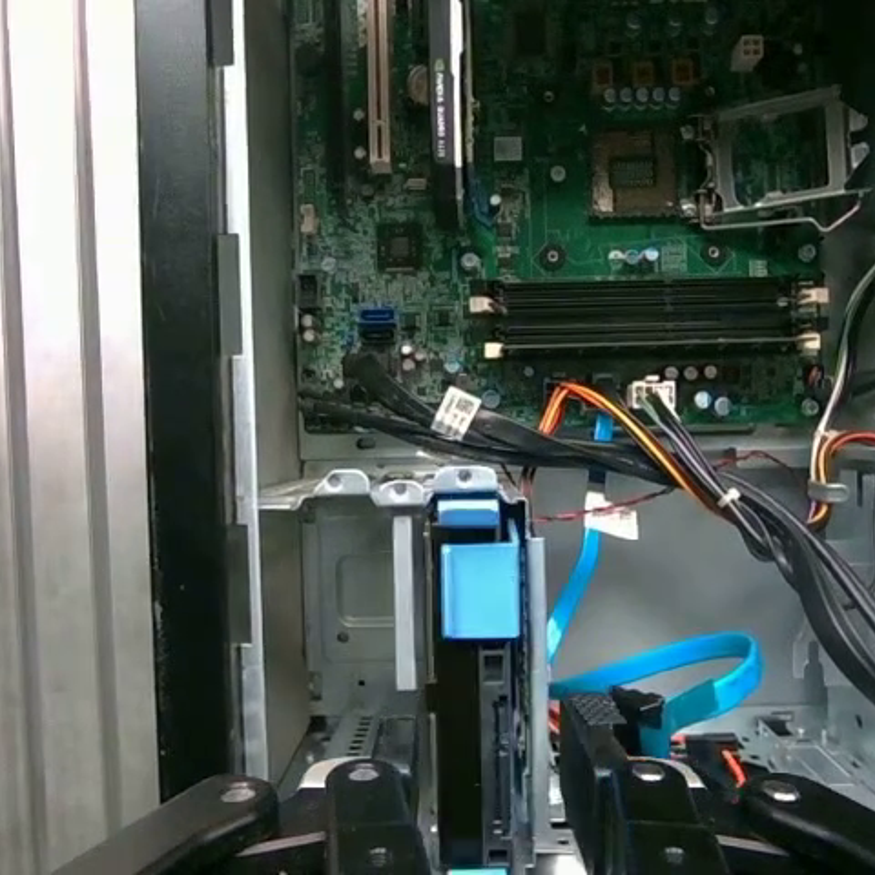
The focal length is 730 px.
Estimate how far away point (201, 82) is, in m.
0.18
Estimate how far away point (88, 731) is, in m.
0.36
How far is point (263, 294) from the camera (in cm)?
29.0
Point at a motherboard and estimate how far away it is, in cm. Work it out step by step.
Position in the image: (598, 203)
Edges: (298, 215), (843, 215)
Span in pixels = 843 - 298 = 545 px
Physical span ≈ 24.2 cm
Depth = focal length * physical span / span in pixels = 730 * 24.2 / 545 = 32.4 cm
